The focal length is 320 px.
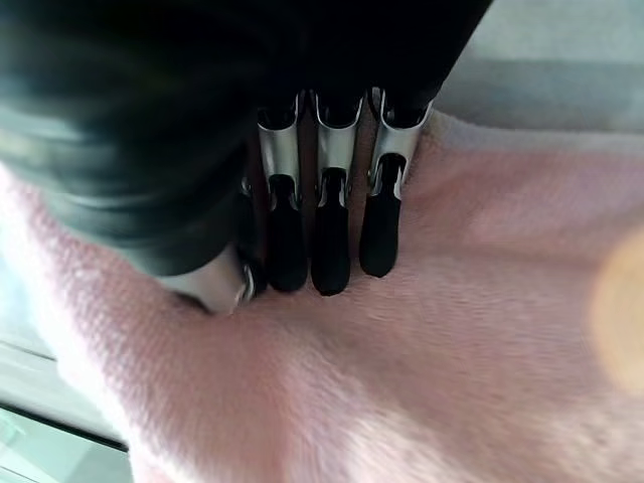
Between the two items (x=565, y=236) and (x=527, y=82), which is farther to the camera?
(x=527, y=82)

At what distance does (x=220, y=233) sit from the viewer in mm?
85

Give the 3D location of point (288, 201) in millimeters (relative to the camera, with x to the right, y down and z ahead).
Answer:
(-7, -22, 127)

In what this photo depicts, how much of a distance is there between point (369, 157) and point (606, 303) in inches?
4.44

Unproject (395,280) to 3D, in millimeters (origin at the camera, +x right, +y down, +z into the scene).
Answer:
(34, 9, 119)

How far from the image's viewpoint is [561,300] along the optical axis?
0.12 m

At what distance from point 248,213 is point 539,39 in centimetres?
14.9

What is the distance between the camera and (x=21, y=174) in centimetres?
7.1

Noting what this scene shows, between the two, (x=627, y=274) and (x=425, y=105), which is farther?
(x=627, y=274)

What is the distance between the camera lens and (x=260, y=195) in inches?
4.75

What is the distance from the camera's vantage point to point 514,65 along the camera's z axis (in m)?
0.14

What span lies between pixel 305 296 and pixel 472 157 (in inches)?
3.47

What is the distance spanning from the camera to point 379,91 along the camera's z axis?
101 millimetres

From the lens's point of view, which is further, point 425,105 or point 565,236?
point 565,236

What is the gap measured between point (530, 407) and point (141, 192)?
14.8cm

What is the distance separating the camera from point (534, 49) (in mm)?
140

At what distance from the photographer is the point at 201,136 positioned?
0.197 feet

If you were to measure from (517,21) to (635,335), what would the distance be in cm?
13.8

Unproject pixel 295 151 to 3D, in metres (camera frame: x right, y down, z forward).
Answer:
(-0.004, -0.037, 0.112)

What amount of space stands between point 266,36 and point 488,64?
13.1 centimetres

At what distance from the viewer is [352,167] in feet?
0.38

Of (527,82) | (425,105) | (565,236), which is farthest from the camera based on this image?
(527,82)

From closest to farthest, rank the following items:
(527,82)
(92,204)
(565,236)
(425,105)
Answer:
1. (92,204)
2. (425,105)
3. (565,236)
4. (527,82)
